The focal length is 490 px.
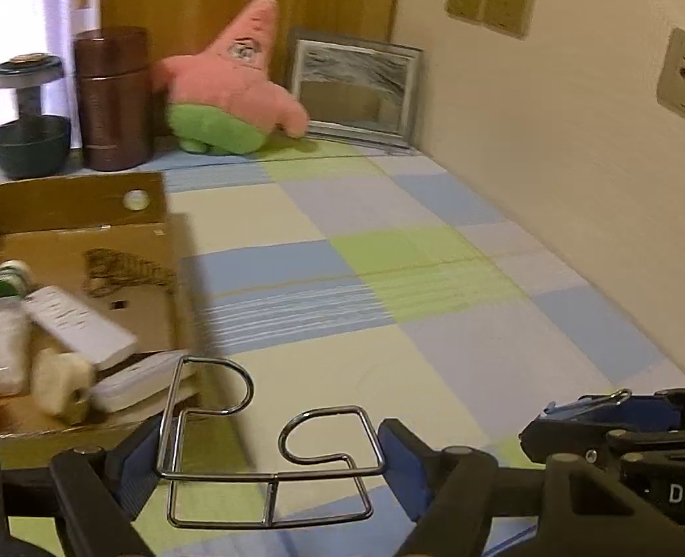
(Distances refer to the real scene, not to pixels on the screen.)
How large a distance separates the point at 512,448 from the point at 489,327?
0.14 m

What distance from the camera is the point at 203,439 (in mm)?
299

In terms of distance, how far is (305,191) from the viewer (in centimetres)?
63.8

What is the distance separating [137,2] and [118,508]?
2.390ft

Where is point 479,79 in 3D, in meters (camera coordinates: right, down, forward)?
(0.213, -0.298, 0.680)

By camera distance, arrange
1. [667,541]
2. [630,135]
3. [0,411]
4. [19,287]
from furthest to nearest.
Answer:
[630,135] > [19,287] > [0,411] > [667,541]

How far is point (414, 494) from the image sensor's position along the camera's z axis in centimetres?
11.1

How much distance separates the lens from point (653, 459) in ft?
0.40

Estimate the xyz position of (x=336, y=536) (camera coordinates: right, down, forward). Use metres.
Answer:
(0.000, 0.156, 0.272)

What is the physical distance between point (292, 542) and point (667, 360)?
46.3 centimetres

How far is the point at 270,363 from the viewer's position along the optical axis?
0.38m

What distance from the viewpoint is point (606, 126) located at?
1.680 feet

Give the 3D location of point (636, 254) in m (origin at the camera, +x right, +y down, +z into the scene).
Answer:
(0.351, -0.032, 0.508)

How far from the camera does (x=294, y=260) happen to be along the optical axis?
50.5cm

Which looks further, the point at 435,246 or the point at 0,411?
the point at 435,246

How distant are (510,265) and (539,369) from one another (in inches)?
6.83

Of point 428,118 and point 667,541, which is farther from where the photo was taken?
point 428,118

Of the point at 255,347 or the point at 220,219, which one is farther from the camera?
the point at 220,219

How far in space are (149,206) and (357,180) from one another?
29.6 cm

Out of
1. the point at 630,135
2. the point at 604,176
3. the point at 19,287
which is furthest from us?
the point at 604,176

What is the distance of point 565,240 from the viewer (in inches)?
23.80

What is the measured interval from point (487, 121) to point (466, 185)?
10.8 centimetres

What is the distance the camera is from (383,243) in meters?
0.56
